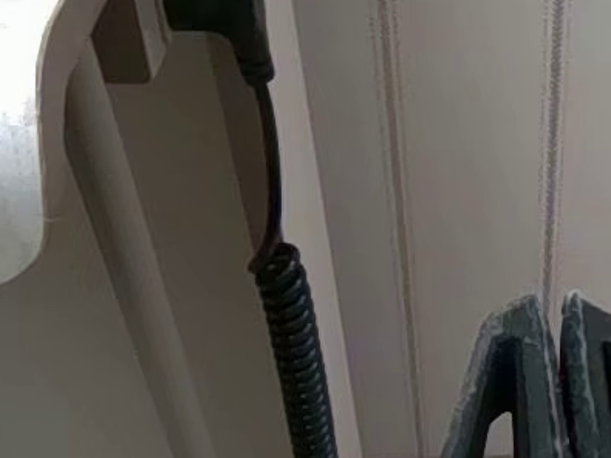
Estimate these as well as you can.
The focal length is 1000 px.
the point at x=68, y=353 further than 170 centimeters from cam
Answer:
no
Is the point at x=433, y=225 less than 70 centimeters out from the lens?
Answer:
no
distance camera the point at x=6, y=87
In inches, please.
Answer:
Around 12.2 inches.
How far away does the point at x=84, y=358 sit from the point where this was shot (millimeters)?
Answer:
892 millimeters, roughly.
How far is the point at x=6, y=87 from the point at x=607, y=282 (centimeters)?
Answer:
Somewhere around 70.9 centimeters.
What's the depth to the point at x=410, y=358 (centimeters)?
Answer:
Somewhere near 100.7 centimeters.
